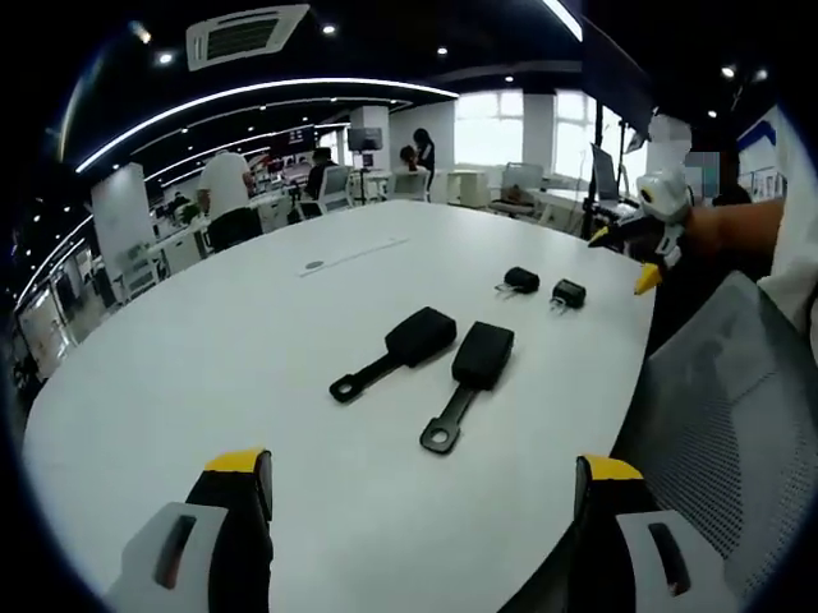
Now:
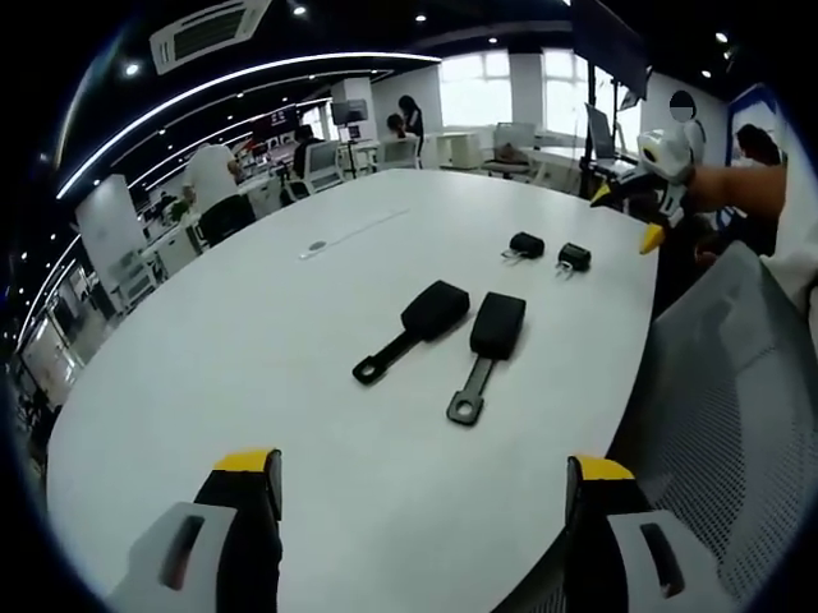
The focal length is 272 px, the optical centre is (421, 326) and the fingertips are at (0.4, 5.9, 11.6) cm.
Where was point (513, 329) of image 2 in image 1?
[499, 360]
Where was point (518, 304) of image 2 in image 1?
[505, 335]
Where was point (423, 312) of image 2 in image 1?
[407, 337]
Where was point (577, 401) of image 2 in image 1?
[562, 436]
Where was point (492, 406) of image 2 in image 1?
[469, 436]
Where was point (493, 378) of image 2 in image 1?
[474, 408]
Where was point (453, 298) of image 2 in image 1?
[439, 325]
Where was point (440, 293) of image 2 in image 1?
[426, 319]
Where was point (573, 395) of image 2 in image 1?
[558, 429]
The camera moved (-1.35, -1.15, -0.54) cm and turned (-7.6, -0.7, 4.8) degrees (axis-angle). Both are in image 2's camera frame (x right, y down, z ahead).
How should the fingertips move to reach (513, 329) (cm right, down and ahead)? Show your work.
Same point in image 1: (499, 360)
Lens distortion: too large to triangulate
Depth by eye ≈ 26.9 cm
Right of the camera ≈ 9.5 cm
Down from the camera ≈ 0.4 cm
Offset = (right, down, depth) - fingertips = (9.5, 0.4, 26.9) - (0.4, 5.9, 11.6) = (9.1, -5.5, 15.3) cm
Between the fingers? no
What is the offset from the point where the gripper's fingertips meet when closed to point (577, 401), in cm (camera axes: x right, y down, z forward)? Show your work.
Same point in image 1: (562, 436)
Lens distortion: too large to triangulate
Depth by eye ≈ 22.3 cm
Right of the camera ≈ 15.0 cm
Down from the camera ≈ 7.3 cm
Offset = (right, down, depth) - fingertips = (15.0, 7.3, 22.3) - (0.4, 5.9, 11.6) = (14.6, 1.4, 10.7) cm
Between the fingers? no
